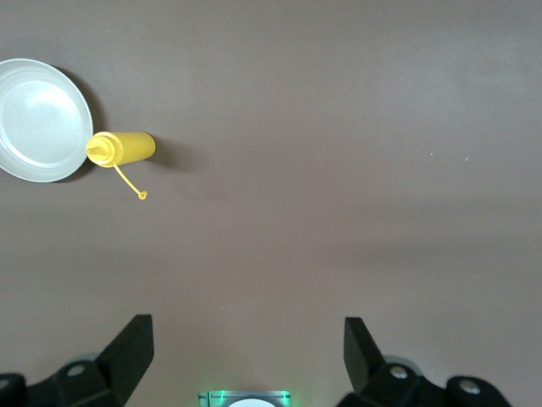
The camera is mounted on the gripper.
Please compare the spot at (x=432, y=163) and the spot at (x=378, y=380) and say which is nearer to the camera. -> The spot at (x=378, y=380)
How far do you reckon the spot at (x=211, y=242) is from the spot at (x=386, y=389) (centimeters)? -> 54.2 centimeters
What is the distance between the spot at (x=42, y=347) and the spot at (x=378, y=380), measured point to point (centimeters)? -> 79.6 centimeters
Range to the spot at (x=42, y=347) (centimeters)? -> 66.8 centimeters
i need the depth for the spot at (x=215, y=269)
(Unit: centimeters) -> 62.9 centimeters
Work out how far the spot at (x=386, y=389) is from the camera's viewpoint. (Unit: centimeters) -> 9.6 centimeters
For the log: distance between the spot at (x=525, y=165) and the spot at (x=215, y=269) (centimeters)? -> 59.9 centimeters
